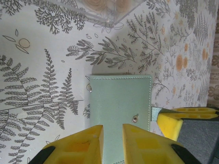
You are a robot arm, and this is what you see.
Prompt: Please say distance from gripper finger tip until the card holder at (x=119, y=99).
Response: It's 58 mm.

